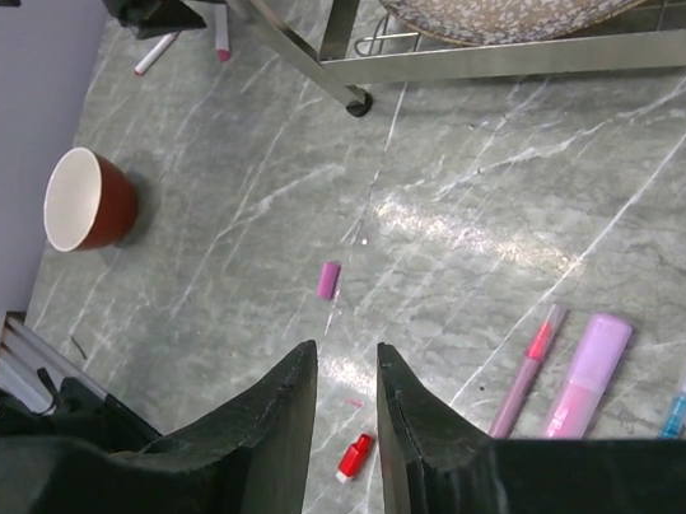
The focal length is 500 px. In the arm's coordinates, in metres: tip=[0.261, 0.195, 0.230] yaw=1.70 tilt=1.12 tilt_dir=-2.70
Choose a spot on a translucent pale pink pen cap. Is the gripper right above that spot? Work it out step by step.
Translucent pale pink pen cap: pixel (605, 339)
Where the gripper would land: (534, 363)
Error right in the picture ≈ 0.044 m
Error up in the picture ≈ 0.013 m
Picture right, in the arm's axes = (cos(yaw), sin(yaw)) = (cos(1.70), sin(1.70)) = (-0.129, 0.992)
Picture up, in the arm's axes = (-sin(yaw), cos(yaw)) = (-0.992, -0.129)
Move = error right × picture right + error up × picture up = 0.044 × (-0.129, 0.992) + 0.013 × (-0.992, -0.129) = (-0.019, 0.042) m
New position = tip + move = (0.261, 0.195) + (-0.019, 0.042) = (0.242, 0.237) m
Distance to move = √((-0.019)² + 0.042²) = 0.046 m
Lined up (within 0.02 m)? 0.046 ≥ 0.02, so no
